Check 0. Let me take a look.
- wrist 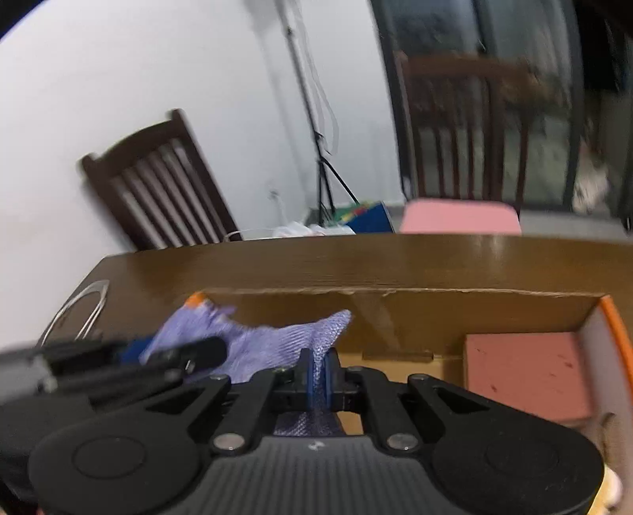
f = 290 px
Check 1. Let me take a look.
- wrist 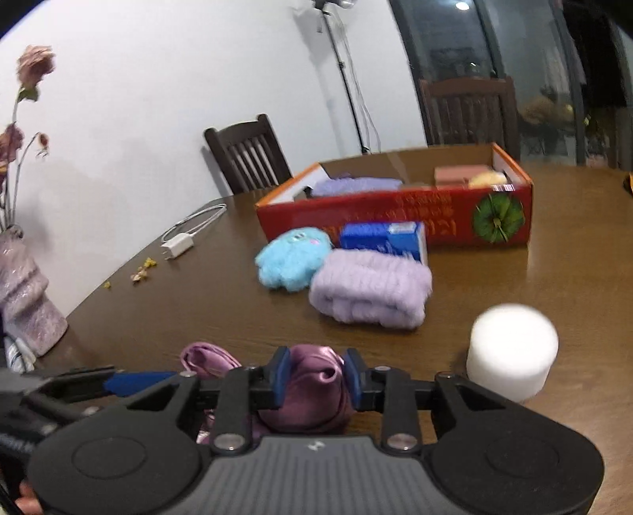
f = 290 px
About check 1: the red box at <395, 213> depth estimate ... 30 cm
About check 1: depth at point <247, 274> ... 38 cm
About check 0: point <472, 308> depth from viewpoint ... 18 cm
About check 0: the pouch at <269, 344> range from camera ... 16 cm
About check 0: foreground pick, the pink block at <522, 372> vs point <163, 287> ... the pink block at <522, 372>
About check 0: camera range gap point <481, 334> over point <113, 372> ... 10 cm
